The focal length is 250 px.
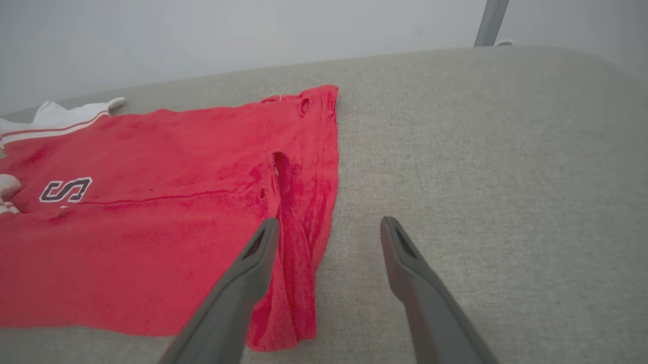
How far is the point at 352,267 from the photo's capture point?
0.163 m

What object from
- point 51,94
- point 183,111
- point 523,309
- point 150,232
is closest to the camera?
point 523,309

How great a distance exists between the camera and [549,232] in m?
0.160

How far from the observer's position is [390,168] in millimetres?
204

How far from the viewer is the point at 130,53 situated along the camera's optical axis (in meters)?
0.491

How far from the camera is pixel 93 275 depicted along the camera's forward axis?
0.589 ft

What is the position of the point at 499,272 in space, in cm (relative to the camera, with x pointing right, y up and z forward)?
(10.7, -5.6, 15.1)

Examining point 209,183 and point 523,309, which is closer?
point 523,309

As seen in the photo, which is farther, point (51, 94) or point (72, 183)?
point (51, 94)

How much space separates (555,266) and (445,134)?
0.122 m

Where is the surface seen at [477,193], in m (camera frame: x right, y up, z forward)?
(0.112, -0.009, 0.182)

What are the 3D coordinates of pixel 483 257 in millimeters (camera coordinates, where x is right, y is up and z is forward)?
(101, -48, 157)

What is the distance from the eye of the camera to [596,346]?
124 mm

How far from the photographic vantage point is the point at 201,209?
0.193 metres

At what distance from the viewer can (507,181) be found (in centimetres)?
18.6

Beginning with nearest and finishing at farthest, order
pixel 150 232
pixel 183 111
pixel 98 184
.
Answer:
1. pixel 150 232
2. pixel 98 184
3. pixel 183 111

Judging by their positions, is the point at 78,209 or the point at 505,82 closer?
the point at 78,209

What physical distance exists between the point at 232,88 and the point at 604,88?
1.350 feet

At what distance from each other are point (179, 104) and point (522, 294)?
0.373m

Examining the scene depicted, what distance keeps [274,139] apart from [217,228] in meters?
0.093

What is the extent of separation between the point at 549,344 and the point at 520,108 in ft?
0.648

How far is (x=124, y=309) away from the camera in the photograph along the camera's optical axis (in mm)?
164

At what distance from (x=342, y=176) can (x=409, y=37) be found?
0.395 meters
